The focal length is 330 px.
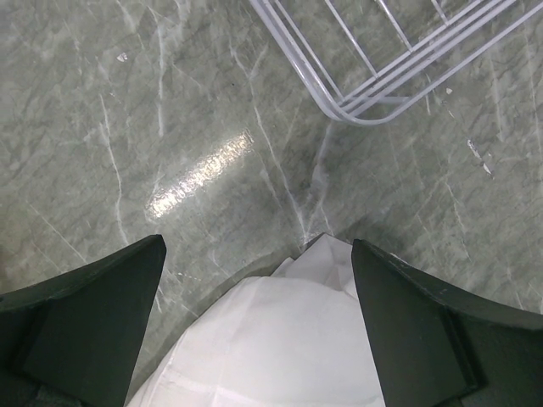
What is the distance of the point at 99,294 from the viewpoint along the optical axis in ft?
0.313

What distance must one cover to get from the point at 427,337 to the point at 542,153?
0.892ft

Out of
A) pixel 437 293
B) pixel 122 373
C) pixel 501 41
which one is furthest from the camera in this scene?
pixel 501 41

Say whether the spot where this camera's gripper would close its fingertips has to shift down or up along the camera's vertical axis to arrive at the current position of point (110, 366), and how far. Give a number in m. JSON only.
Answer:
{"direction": "down", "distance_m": 0.033}

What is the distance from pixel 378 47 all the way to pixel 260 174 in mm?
134

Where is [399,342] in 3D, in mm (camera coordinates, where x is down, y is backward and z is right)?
(40, -95, 37)

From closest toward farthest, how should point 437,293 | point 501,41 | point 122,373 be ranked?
point 437,293, point 122,373, point 501,41

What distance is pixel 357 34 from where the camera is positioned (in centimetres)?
25.3

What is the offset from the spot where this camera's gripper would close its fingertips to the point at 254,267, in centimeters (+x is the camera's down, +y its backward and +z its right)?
(3.5, -13.2, -0.7)

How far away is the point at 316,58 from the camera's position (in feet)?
0.840

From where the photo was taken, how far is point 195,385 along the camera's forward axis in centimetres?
25.5

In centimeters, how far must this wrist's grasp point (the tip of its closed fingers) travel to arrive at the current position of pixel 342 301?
10.9

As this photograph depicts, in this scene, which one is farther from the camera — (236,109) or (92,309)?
(236,109)

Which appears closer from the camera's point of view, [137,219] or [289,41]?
[289,41]

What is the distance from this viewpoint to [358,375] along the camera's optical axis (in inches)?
9.54

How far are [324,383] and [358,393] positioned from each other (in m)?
0.029

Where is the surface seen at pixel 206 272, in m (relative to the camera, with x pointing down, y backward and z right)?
(0.057, -0.282, -0.054)

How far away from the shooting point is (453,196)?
27.1 centimetres

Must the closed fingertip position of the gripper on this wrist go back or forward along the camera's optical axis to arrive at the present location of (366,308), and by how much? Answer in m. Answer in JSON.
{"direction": "back", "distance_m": 0.023}

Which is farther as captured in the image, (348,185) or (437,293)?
(348,185)

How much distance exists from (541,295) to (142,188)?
0.351 metres

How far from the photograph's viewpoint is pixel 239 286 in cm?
26.5

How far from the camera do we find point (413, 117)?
0.860 ft

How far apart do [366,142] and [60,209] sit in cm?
25.8

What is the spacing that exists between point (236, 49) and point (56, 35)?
0.460 feet

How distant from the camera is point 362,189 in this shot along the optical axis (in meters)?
0.271

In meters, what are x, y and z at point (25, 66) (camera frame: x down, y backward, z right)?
(-0.110, -0.259, -0.193)
